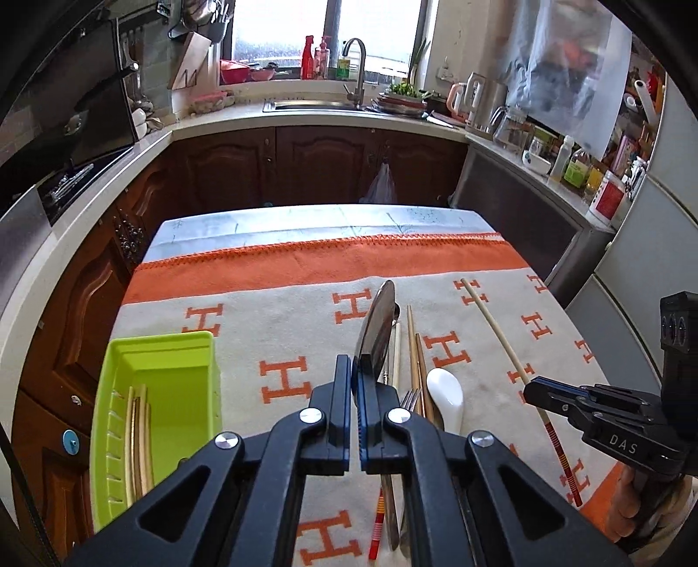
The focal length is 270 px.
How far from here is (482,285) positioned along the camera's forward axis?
1.201ft

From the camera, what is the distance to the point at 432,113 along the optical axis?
107.8cm

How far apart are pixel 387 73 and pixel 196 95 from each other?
996mm

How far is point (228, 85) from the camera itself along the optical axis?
898mm

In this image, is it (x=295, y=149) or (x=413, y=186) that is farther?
(x=413, y=186)

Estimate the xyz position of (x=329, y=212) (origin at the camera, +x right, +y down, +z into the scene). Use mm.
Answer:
(-32, -147, 459)

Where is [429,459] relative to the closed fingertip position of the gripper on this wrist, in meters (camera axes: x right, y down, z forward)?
(0.023, 0.009, -0.070)

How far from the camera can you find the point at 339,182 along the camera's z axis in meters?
0.92

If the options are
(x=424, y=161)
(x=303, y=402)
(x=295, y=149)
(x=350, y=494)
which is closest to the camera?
(x=350, y=494)

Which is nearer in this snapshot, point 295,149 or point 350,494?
point 350,494

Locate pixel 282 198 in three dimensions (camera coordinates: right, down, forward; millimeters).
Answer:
(-231, -350, 899)

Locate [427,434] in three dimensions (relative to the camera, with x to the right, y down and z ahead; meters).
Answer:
(0.024, 0.042, 0.071)

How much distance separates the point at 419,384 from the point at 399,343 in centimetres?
5.0

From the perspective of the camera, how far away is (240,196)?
0.84 metres

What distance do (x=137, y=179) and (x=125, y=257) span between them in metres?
0.20

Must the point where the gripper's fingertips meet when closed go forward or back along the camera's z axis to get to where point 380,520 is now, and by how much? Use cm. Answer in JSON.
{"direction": "forward", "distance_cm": 2.5}

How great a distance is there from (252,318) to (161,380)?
122 mm

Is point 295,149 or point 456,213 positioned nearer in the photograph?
point 456,213

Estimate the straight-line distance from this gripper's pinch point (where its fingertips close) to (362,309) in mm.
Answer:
178

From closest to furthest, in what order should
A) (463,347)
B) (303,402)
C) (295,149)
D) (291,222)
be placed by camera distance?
(303,402)
(463,347)
(291,222)
(295,149)

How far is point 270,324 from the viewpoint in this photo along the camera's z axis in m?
0.28

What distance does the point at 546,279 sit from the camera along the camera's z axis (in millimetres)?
639

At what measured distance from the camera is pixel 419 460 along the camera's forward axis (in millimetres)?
60

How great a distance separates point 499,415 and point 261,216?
0.45 metres

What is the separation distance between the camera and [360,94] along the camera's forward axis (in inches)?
39.83

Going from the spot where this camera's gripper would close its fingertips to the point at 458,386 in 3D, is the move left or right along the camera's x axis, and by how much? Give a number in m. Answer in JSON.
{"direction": "right", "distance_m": 0.108}

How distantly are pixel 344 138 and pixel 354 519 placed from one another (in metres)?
0.96
